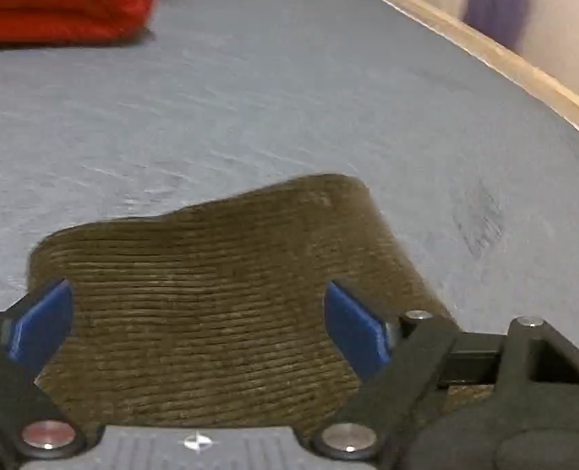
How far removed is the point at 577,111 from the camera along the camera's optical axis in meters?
0.888

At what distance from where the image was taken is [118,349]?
25.1 cm

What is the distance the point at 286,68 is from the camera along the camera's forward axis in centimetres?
68.8

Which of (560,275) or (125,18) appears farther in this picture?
(125,18)

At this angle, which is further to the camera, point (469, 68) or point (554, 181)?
point (469, 68)

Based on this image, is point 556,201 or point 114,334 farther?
point 556,201

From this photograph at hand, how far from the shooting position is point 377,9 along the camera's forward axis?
116.2 centimetres

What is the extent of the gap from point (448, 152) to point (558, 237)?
0.167 meters

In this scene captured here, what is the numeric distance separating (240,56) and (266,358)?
1.702 ft

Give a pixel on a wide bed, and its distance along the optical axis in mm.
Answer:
(216, 88), 582 mm

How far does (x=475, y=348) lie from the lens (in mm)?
96

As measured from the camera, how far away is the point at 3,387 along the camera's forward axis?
70 mm

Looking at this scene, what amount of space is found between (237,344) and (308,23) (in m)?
0.778

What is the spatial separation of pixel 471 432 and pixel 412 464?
11mm

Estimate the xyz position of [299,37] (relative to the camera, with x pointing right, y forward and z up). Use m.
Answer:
(0.022, 0.823, 0.323)

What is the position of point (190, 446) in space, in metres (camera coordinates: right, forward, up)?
(-0.012, 0.063, -0.028)

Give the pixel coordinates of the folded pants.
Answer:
[216,309]

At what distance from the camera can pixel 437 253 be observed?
42.6 centimetres

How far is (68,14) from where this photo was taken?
0.596m
